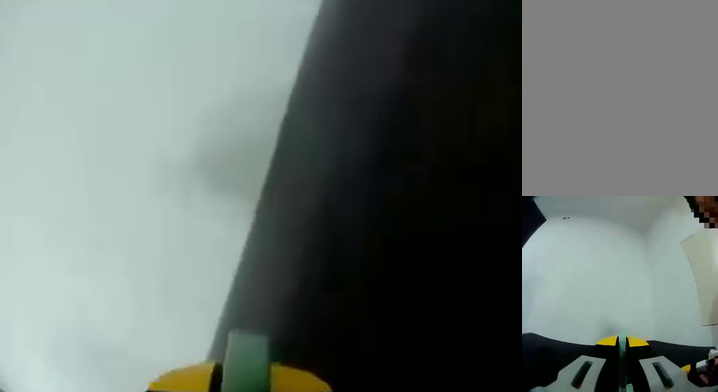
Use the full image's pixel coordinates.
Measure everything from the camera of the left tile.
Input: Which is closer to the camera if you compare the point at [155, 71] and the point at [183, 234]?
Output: the point at [155, 71]
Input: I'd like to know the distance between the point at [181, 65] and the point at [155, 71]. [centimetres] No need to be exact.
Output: 6 centimetres
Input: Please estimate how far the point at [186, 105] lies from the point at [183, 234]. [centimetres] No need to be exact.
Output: 34 centimetres
